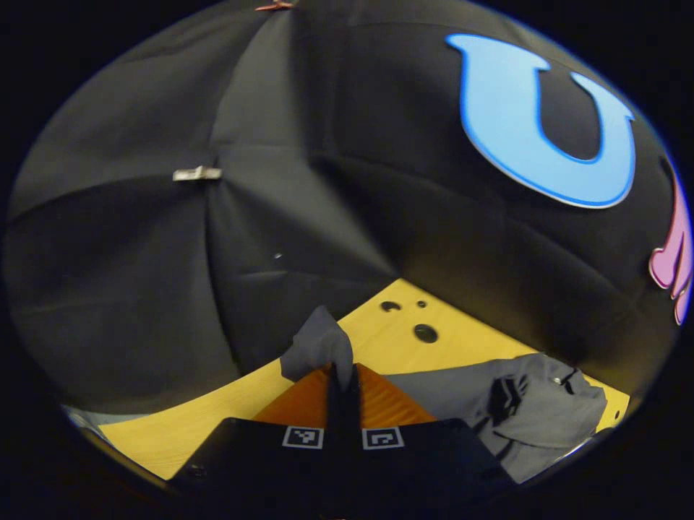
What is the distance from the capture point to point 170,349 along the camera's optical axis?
41.9 centimetres

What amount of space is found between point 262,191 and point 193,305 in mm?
348

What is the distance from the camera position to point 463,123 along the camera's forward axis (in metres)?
0.263

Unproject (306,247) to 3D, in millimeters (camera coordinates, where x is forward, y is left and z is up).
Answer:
(535, 94, 34)

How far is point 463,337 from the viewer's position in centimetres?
39.6

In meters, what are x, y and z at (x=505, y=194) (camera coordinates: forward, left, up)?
(0.281, -0.242, 0.115)

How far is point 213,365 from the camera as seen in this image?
51.9 centimetres

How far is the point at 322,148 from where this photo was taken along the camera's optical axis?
447mm

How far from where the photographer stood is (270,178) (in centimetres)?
46.2

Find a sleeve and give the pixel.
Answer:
(319, 345)

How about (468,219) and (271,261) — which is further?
(271,261)

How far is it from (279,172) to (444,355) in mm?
534

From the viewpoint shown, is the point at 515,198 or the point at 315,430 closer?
the point at 315,430

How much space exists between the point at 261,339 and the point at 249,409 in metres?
0.363

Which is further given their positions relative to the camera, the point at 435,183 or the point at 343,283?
the point at 343,283

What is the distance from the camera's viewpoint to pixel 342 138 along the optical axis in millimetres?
413

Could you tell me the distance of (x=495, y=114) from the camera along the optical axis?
0.224m

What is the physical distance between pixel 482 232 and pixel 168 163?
0.614 metres

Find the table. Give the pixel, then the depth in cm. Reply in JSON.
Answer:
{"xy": [389, 347], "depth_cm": 37.0}
